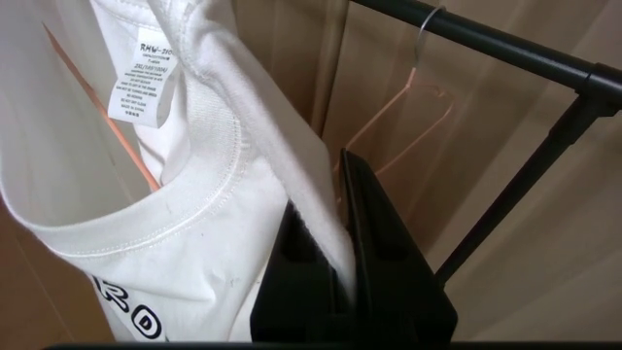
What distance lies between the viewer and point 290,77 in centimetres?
89.2

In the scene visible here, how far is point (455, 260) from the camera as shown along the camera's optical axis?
430mm

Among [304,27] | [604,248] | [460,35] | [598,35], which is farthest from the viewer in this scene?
[304,27]

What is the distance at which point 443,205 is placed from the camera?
2.533 feet

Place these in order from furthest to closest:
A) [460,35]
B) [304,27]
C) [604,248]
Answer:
[304,27] > [604,248] > [460,35]

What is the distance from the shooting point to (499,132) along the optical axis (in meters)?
0.60

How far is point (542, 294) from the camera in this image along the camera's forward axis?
69.8cm

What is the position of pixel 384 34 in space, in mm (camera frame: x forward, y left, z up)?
(648, -158, 301)

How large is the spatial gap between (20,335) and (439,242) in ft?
4.39

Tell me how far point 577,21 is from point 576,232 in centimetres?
38.5

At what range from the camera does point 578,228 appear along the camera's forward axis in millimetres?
583

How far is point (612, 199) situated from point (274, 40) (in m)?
0.81

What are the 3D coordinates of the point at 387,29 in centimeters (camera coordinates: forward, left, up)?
(63.8, -16.2, 30.7)

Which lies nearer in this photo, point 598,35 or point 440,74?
point 598,35

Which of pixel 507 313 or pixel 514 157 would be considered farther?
pixel 507 313

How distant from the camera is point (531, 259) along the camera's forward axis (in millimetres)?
682

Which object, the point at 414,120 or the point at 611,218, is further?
the point at 414,120

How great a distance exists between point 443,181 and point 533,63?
0.50 m

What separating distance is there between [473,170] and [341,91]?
363 millimetres

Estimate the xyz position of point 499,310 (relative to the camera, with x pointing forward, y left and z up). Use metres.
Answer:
(0.809, -0.501, -0.351)

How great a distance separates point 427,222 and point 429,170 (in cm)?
16.1

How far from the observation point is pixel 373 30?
0.66m

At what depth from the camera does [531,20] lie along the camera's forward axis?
47.8 cm
